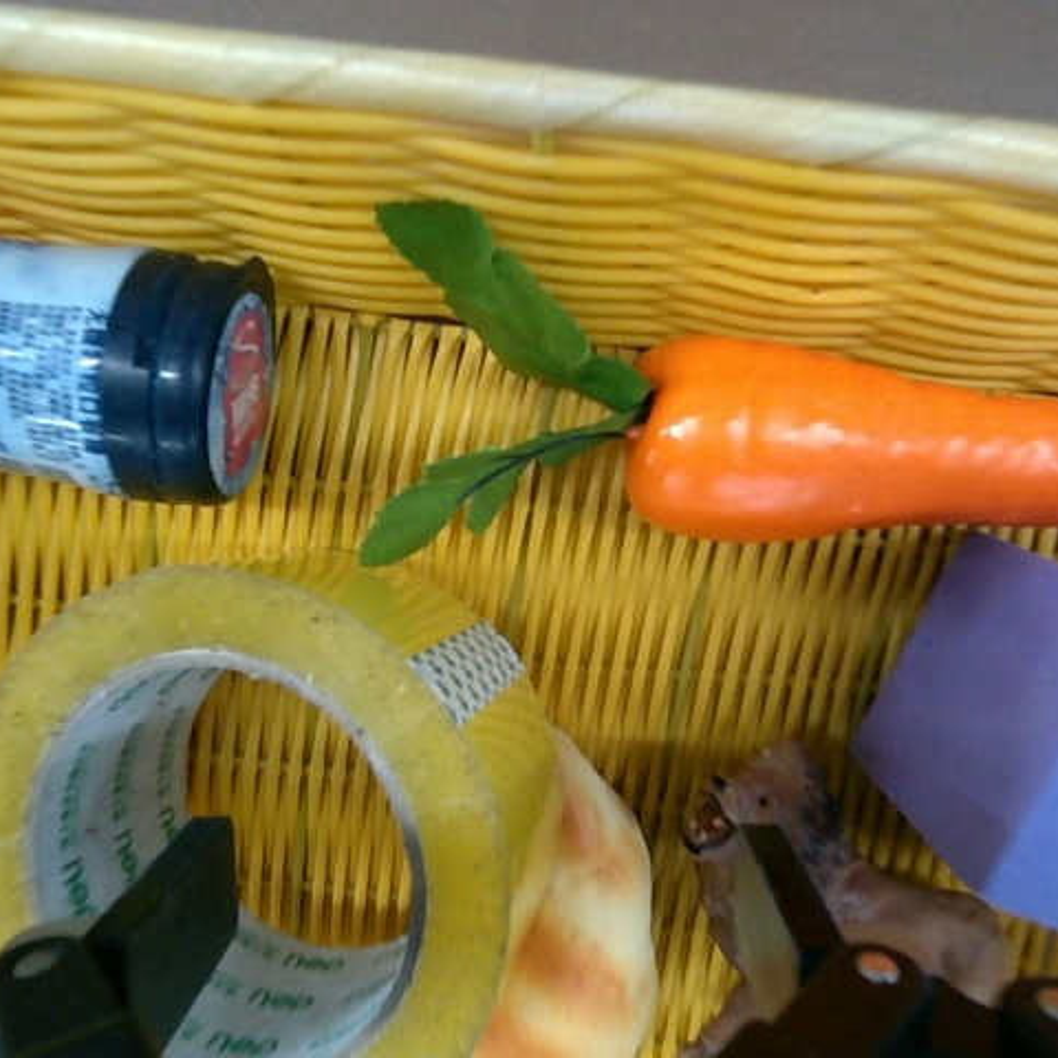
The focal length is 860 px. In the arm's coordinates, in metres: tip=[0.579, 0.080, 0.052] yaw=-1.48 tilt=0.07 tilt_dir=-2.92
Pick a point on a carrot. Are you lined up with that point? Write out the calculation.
Carrot: pixel (757, 441)
Going straight down, the gripper lands at: (493, 842)
Offset right in the picture ≈ 0.052 m
Offset up in the picture ≈ 0.075 m
Picture right, in the arm's axes = (cos(yaw), sin(yaw)) = (cos(-1.48), sin(-1.48)) = (0.091, -0.996)
Picture up, in the arm's axes = (-sin(yaw), cos(yaw)) = (0.996, 0.091)
Move = offset right * picture right + offset up * picture up = 0.052 * (0.091, -0.996) + 0.075 * (0.996, 0.091) = (0.079, -0.045) m
Target = tip + move = (0.579, 0.080) + (0.079, -0.045) = (0.658, 0.035) m
Length of the move = sqrt(0.079^2 + (-0.045)^2) = 0.091 m
Lined up (within 0.02 m)? 0.091 >= 0.02, so no
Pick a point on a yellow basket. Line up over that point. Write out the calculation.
Yellow basket: pixel (992, 254)
Going straight down, the gripper lands at: (493, 842)
Offset right in the picture ≈ 0.089 m
Offset up in the picture ≈ 0.108 m
Picture right, in the arm's axes = (cos(yaw), sin(yaw)) = (cos(-1.48), sin(-1.48)) = (0.091, -0.996)
Picture up, in the arm's axes = (-sin(yaw), cos(yaw)) = (0.996, 0.091)
Move = offset right * picture right + offset up * picture up = 0.089 * (0.091, -0.996) + 0.108 * (0.996, 0.091) = (0.116, -0.079) m
Target = tip + move = (0.579, 0.080) + (0.116, -0.079) = (0.695, 0.001) m
Length of the move = sqrt(0.116^2 + (-0.079)^2) = 0.140 m
Lined up already (within 0.02 m)? 0.140 >= 0.02, so no
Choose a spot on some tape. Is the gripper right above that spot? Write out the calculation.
Tape: pixel (71, 781)
Going straight down, the gripper lands at: (493, 842)
Offset right in the picture ≈ -0.083 m
Offset up in the picture ≈ 0.011 m
Picture right, in the arm's axes = (cos(yaw), sin(yaw)) = (cos(-1.48), sin(-1.48)) = (0.091, -0.996)
Picture up, in the arm's axes = (-sin(yaw), cos(yaw)) = (0.996, 0.091)
Move = offset right * picture right + offset up * picture up = -0.083 * (0.091, -0.996) + 0.011 * (0.996, 0.091) = (0.003, 0.084) m
Target = tip + move = (0.579, 0.080) + (0.003, 0.084) = (0.582, 0.164) m
Length of the move = sqrt(0.003^2 + 0.084^2) = 0.084 m
Lined up (within 0.02 m)? 0.084 >= 0.02, so no
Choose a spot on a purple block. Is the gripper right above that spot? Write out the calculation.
Purple block: pixel (1056, 728)
Going straight down, the gripper lands at: (493, 842)
Offset right in the picture ≈ 0.103 m
Offset up in the picture ≈ 0.025 m
Picture right, in the arm's axes = (cos(yaw), sin(yaw)) = (cos(-1.48), sin(-1.48)) = (0.091, -0.996)
Picture up, in the arm's axes = (-sin(yaw), cos(yaw)) = (0.996, 0.091)
Move = offset right * picture right + offset up * picture up = 0.103 * (0.091, -0.996) + 0.025 * (0.996, 0.091) = (0.034, -0.100) m
Target = tip + move = (0.579, 0.080) + (0.034, -0.100) = (0.613, -0.020) m
Length of the move = sqrt(0.034^2 + (-0.100)^2) = 0.106 m
Lined up (within 0.02 m)? 0.106 >= 0.02, so no
